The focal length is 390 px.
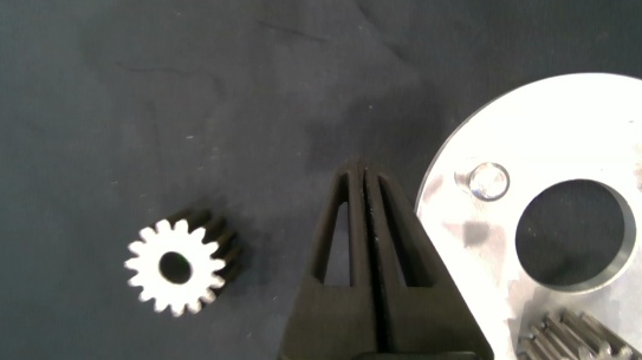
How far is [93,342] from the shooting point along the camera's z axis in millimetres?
194

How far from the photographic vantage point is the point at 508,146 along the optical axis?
15.9 centimetres

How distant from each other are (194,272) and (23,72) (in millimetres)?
123

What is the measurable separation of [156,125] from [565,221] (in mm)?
188

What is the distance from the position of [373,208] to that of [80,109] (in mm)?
151

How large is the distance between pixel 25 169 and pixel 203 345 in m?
0.121

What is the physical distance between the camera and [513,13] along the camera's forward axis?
158 millimetres

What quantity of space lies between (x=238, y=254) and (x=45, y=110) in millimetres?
112

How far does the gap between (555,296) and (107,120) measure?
0.217m

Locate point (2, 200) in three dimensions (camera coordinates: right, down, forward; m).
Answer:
(-0.154, 0.010, 0.187)

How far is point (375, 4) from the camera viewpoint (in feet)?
0.531

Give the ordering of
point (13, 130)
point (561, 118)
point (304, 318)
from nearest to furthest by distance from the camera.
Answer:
point (304, 318), point (561, 118), point (13, 130)

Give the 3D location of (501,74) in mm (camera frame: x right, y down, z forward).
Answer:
(77, -45, 162)

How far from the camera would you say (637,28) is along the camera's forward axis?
156 mm

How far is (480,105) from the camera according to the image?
0.539 feet

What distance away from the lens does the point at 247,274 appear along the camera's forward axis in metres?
0.183

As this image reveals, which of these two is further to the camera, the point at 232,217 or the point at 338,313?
the point at 232,217

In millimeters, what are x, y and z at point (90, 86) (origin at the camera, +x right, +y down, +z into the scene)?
(-105, -43, 176)

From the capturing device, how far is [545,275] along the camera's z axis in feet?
0.557

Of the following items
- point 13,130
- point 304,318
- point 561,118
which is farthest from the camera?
point 13,130

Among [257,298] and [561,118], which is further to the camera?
[257,298]

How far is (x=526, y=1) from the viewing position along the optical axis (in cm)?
15.7
